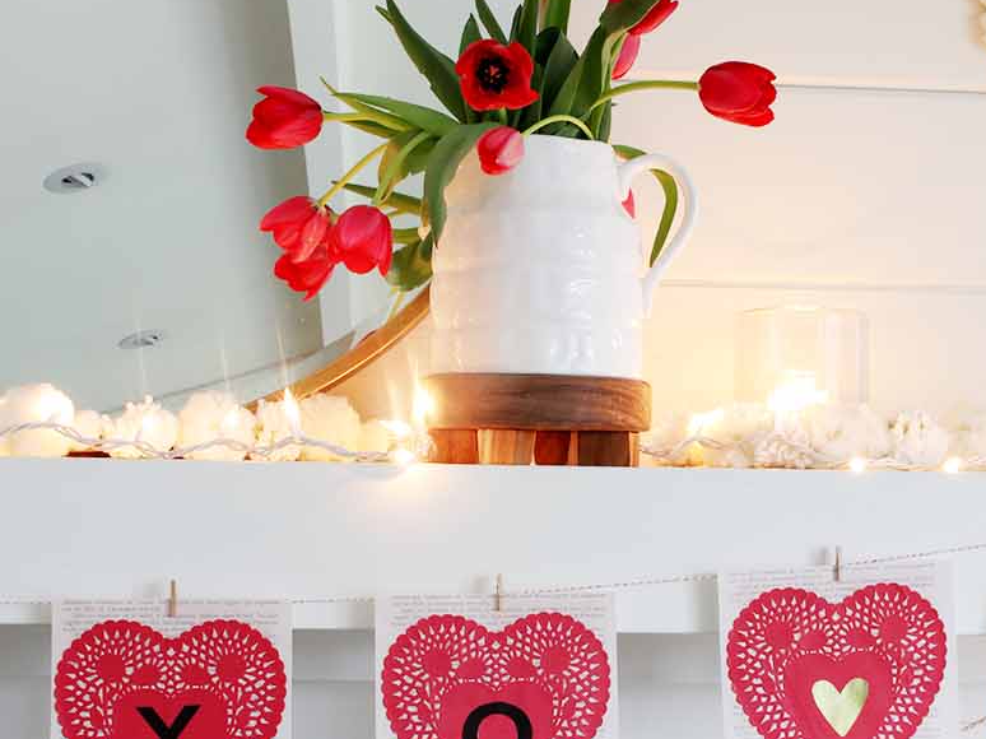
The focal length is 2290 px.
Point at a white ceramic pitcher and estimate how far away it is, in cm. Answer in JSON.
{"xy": [547, 264], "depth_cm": 143.4}
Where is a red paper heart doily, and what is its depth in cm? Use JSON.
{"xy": [168, 716], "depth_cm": 139.2}
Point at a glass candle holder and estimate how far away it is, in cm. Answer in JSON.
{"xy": [801, 356], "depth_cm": 161.3}
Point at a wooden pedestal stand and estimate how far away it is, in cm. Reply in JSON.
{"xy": [536, 419], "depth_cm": 142.7}
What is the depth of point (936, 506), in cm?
144.6
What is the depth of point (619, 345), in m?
1.457
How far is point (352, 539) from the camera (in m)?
1.396
